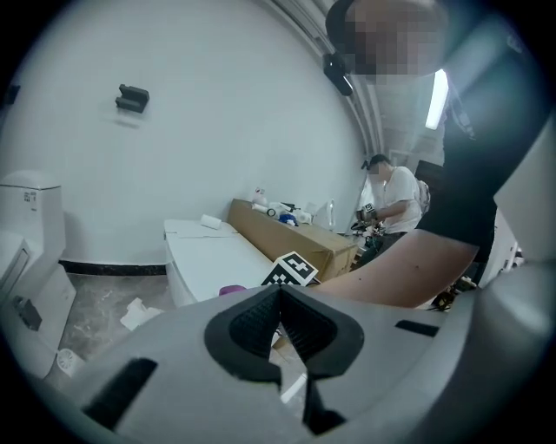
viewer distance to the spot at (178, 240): 45.2 centimeters
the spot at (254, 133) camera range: 86.8 centimeters
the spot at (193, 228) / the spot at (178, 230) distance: 7.9 centimeters
